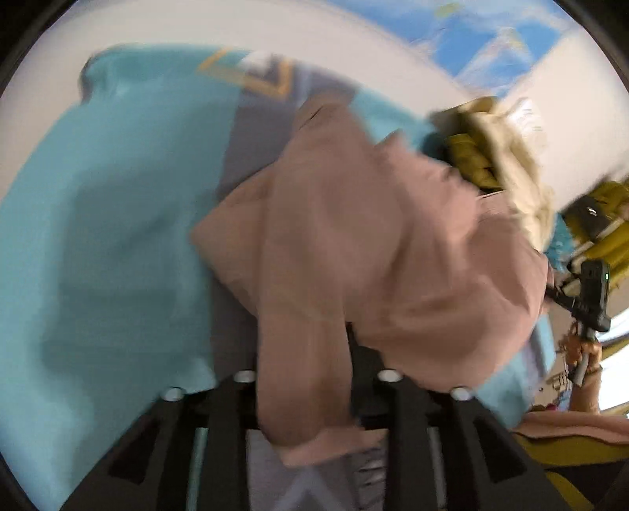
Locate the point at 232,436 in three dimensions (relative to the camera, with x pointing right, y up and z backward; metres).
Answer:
(-0.022, -0.046, -0.052)

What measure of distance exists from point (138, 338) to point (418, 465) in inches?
5.15

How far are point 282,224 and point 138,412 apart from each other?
122 mm

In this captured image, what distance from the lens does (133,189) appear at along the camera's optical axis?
5.04 inches

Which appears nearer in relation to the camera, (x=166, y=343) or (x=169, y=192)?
(x=166, y=343)

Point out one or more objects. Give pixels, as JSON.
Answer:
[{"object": "tan-pink garment", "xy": [354, 243]}]

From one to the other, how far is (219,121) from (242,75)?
12.6 cm

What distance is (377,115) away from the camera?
33.8 cm

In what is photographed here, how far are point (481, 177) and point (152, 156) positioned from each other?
1.595 feet

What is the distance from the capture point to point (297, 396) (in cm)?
7.8

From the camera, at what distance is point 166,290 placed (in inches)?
4.58

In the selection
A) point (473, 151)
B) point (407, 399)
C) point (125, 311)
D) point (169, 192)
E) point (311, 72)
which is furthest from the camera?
point (473, 151)

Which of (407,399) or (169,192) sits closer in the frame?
(407,399)

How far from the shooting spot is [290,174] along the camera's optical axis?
0.122 meters

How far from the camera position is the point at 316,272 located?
0.339ft

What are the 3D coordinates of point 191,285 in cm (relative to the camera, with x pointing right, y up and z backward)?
(-7.0, -0.9, -12.5)

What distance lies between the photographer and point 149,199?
13.1cm

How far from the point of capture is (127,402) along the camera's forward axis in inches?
3.13
